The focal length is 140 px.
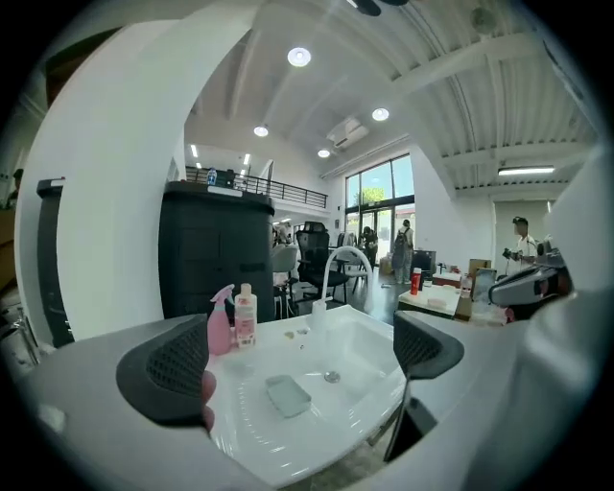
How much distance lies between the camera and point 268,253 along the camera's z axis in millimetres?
675

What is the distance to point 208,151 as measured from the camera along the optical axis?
4094 mm

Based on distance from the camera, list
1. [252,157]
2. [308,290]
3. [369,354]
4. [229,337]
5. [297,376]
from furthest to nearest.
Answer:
[252,157], [308,290], [369,354], [297,376], [229,337]

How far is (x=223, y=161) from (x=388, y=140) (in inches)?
238.83

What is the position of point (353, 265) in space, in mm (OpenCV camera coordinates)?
(737, 311, 2154)

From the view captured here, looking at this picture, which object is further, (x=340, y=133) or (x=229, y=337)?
(x=340, y=133)

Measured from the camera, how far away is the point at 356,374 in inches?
17.44

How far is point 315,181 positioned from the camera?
6.772m

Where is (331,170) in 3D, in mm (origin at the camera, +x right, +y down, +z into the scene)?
(1201, -3486, 6238)

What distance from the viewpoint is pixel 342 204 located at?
659.6 centimetres

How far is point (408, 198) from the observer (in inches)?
170.97

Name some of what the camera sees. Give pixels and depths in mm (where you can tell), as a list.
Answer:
- pale green soap-like bar (289, 395)
- white sink (379, 387)
- curved faucet (318, 312): 537 mm
- pink spray bottle (221, 321): 354 mm
- small bottle (246, 315): 381 mm

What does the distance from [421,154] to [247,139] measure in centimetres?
610.6

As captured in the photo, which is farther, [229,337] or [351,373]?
[351,373]

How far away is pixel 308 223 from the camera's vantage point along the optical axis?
1998mm

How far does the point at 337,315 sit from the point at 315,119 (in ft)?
19.268

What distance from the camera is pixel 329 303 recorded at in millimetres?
1909

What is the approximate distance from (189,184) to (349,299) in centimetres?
225.6
